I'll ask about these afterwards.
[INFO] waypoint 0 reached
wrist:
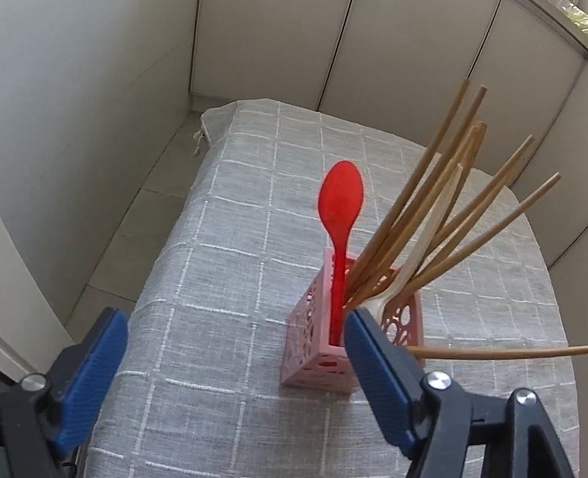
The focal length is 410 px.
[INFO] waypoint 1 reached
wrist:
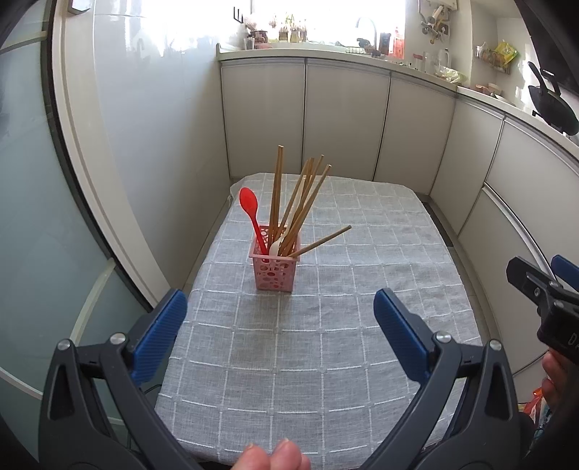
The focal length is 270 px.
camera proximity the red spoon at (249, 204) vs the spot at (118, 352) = spot at (118, 352)
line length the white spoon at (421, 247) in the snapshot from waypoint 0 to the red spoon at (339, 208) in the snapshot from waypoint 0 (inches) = 2.9
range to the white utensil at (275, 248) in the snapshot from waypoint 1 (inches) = 14.4
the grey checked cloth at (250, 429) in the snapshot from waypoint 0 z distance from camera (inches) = 9.4
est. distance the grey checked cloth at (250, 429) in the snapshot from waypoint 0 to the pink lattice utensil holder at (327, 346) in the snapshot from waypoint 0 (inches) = 4.2
